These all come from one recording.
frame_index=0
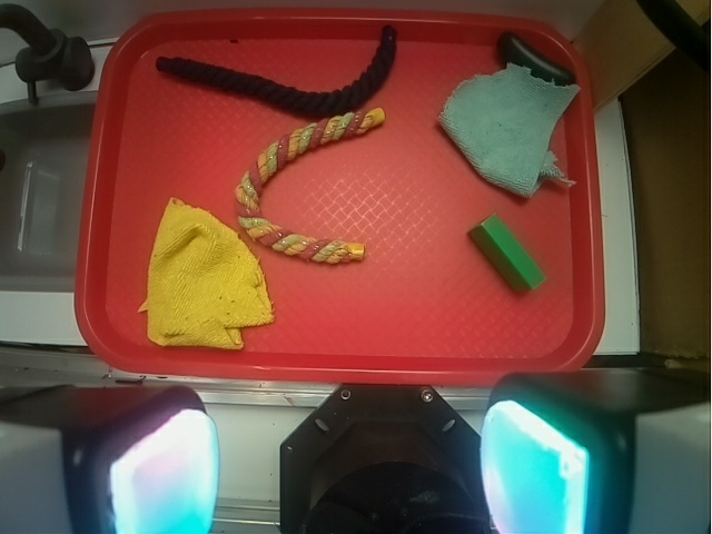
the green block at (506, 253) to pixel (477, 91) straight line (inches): 5.4
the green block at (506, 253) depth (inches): 10.1
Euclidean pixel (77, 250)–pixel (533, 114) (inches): 15.2
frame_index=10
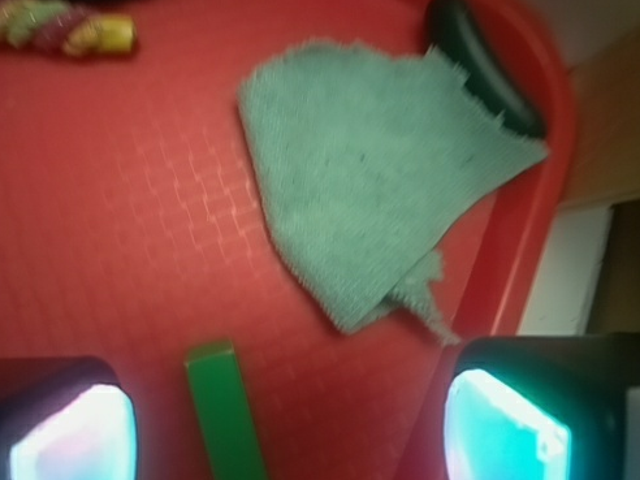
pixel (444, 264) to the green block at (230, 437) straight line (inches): 3.9
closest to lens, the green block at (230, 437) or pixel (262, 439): green block at (230, 437)
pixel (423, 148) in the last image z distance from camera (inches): 6.6
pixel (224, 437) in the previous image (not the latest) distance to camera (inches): 11.1
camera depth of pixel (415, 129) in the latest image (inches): 6.6
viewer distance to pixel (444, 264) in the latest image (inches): 6.7
